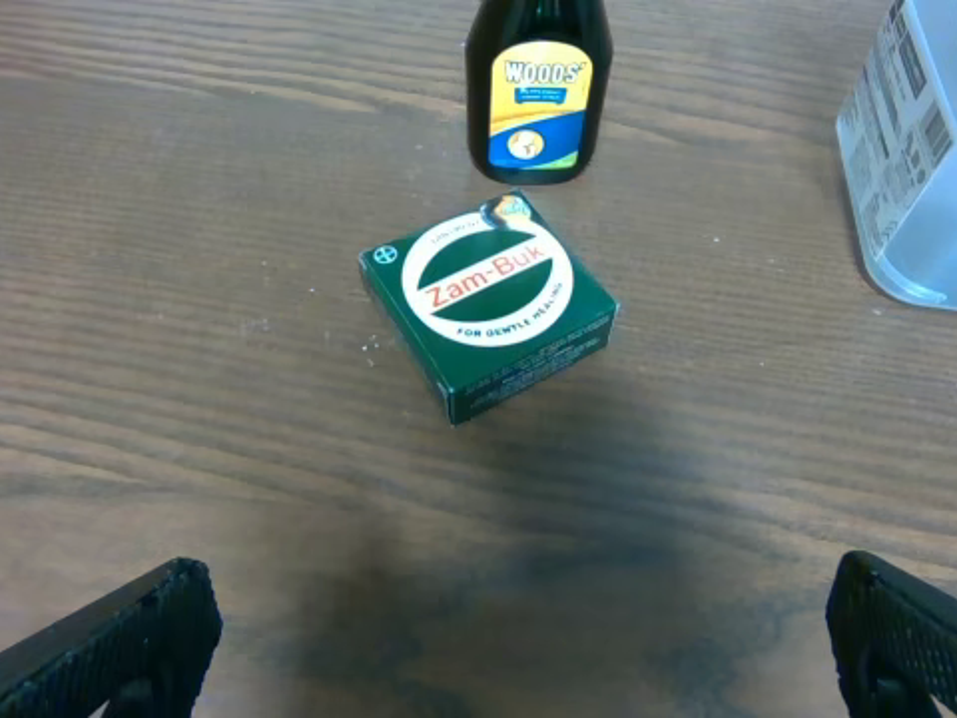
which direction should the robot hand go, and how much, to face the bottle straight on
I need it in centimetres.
right by 1.1 cm, up by 7.2 cm
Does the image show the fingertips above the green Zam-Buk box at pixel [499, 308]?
no
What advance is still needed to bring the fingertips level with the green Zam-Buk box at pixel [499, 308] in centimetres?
roughly 12.5 cm
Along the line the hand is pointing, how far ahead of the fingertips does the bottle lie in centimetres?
roughly 17.3 cm
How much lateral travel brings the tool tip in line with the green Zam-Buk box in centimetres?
left by 0.2 cm
